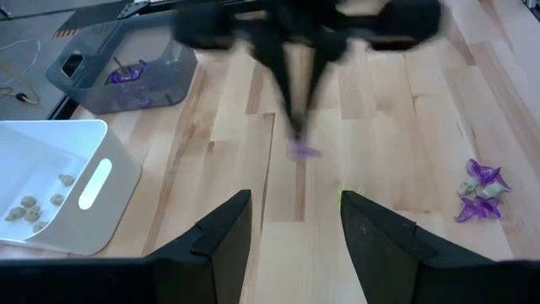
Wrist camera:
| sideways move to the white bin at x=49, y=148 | 320 millimeters to the left. |
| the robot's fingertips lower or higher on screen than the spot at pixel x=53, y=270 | Higher. |
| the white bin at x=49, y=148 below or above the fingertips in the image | Above. |
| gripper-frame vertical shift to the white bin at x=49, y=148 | 64 millimeters down. |
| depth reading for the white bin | 374 millimeters. |
